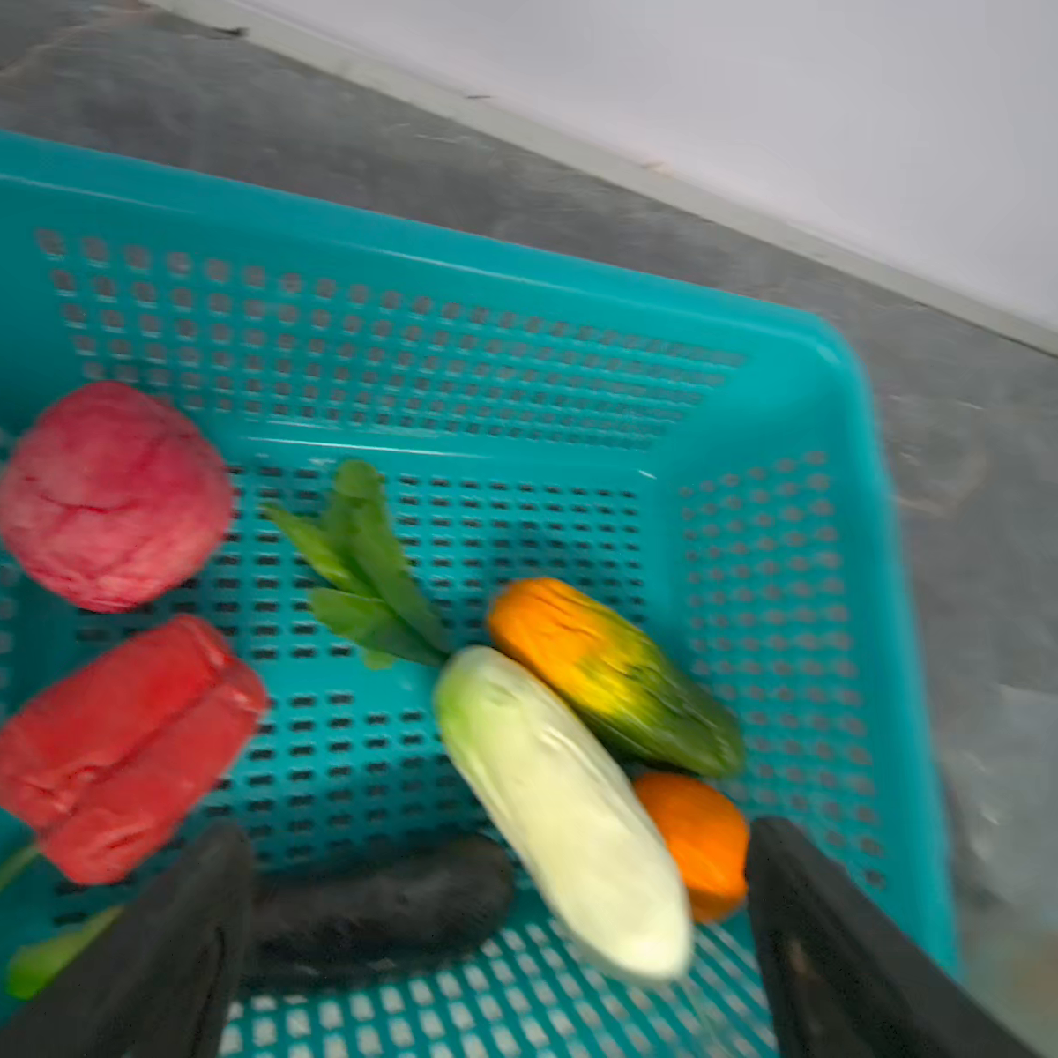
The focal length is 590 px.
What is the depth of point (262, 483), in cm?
25.5
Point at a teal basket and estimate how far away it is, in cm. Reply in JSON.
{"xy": [614, 431], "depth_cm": 29.6}
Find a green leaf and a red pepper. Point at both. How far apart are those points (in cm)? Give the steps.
Green leaf: at (362, 619), depth ≈ 24.0 cm
Red pepper: at (109, 755), depth ≈ 17.1 cm
Gap in the image plane ≈ 6.4 cm
Depth gap = 24.0 − 17.1 = 6.9 cm
Straight-line distance = √(gap in the image plane² + depth gap²) = √(6.4² + 6.9²) = 9.4 cm
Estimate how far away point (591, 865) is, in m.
0.207
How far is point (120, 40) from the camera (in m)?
0.272
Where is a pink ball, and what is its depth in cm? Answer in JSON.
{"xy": [115, 497], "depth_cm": 17.8}
